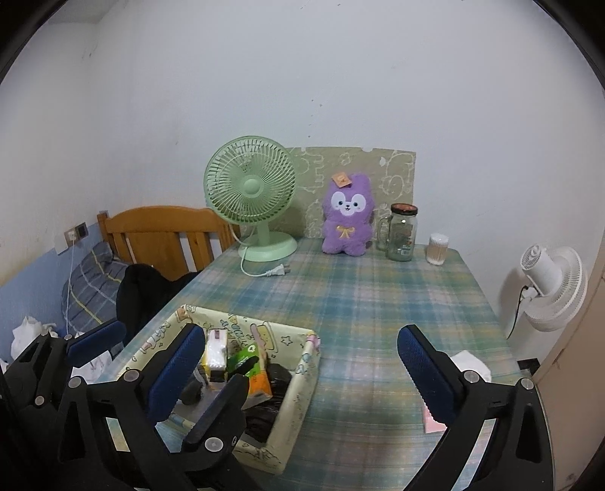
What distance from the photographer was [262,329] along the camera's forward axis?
0.270 meters

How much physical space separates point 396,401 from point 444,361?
0.781ft

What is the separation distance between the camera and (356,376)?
294 mm

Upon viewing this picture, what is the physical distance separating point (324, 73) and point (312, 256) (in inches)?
20.60

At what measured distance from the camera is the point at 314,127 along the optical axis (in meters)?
0.575

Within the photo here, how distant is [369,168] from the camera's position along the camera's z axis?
23.46 inches

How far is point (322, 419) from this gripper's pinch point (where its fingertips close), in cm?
19.6

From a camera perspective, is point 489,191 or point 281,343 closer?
point 281,343

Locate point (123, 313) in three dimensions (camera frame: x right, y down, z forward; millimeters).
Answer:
(-663, 201, 672)

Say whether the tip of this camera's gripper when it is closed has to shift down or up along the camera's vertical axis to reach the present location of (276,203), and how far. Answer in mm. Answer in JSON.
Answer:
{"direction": "up", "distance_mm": 167}

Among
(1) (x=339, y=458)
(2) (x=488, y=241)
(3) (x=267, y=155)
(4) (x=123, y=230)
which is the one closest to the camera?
(1) (x=339, y=458)

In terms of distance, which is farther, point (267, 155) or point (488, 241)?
point (488, 241)

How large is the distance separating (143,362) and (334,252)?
0.516 m

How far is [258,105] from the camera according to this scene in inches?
22.52

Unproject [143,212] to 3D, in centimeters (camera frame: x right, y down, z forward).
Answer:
(-68.3, -20.9, 83.6)

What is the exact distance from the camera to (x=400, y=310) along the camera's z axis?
407mm

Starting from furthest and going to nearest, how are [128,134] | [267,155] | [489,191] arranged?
1. [128,134]
2. [489,191]
3. [267,155]

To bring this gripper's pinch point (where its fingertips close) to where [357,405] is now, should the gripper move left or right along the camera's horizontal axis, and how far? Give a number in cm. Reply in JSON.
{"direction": "right", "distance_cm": 7.3}

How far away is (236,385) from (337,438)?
20.2 centimetres

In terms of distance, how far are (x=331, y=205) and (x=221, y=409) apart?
1.874 feet

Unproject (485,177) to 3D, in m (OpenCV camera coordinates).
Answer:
(0.549, -0.245, 0.497)

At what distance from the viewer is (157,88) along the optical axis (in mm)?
581

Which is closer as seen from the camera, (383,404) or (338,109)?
(383,404)

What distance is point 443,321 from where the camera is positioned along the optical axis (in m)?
0.365

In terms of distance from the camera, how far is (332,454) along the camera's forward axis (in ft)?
0.638

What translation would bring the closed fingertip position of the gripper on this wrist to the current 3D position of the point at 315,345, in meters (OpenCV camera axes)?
(0.015, 0.056, 0.114)

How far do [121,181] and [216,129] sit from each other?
61.2 cm
